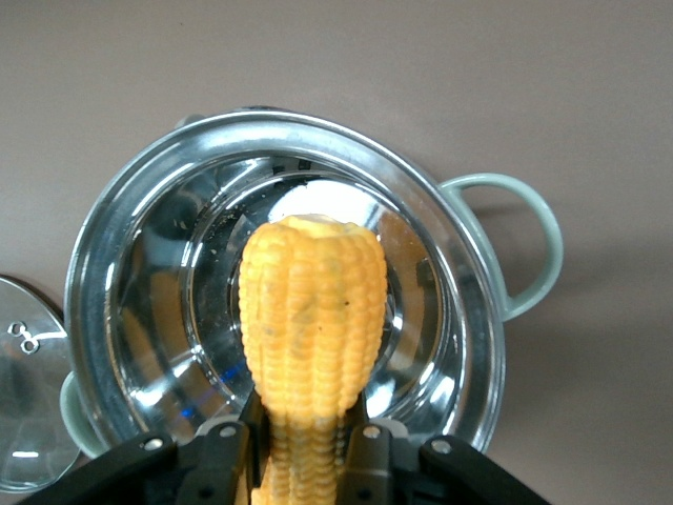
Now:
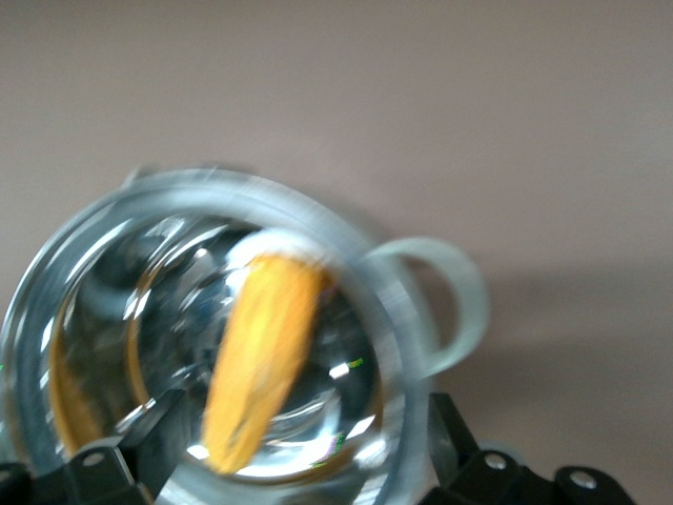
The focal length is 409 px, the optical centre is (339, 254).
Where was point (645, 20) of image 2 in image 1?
out of view
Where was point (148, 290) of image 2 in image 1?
[202, 243]
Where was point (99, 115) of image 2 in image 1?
[145, 71]
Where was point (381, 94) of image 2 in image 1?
[437, 29]
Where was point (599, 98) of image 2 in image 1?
out of view
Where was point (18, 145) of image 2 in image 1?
[70, 107]
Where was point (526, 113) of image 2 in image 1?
[605, 39]
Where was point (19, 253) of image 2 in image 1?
[76, 214]
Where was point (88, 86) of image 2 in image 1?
[133, 42]
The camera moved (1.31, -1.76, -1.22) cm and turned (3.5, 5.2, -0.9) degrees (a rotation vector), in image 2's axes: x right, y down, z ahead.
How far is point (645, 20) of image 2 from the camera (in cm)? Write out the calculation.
In image 1: out of view, so can't triangulate
Depth ~ 29.0 cm
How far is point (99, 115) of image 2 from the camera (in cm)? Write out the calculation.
In image 1: (145, 71)
Lens distortion: small
Without the rotation = (145, 71) rotated by (-3.5, -5.2, 0.9) degrees = (106, 89)
Shift in y = 89 - 115 = -26 px
Pixels from centre = 89 - 254 = -165 px
Depth = (focal length * move down - pixels from centre * move ahead) / shift = (409 * (-1.76) - (-165) * (-1.22)) / (-26) = (-719.84 - 201.3) / (-26) = -921.14 / (-26) = 35.4 cm
